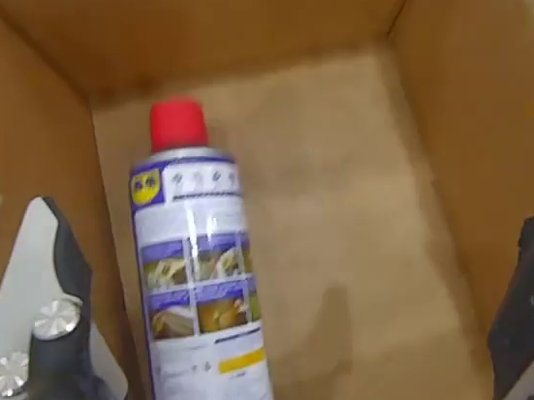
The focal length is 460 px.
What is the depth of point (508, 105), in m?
0.22
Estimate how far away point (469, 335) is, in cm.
30.3
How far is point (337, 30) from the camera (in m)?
0.31
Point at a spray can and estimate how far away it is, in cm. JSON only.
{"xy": [200, 286], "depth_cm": 23.5}
